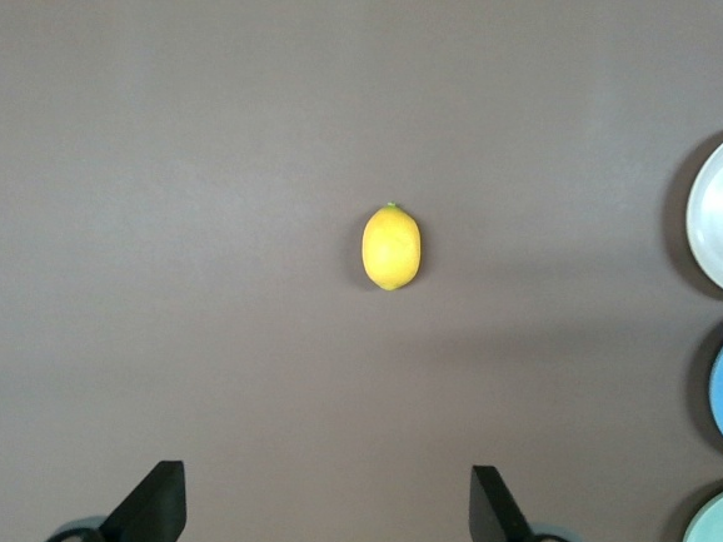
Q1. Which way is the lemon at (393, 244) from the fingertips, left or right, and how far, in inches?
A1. right by 1.7 inches

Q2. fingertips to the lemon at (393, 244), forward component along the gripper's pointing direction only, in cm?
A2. approximately 33.6 centimetres

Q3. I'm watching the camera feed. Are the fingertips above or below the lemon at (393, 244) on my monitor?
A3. below

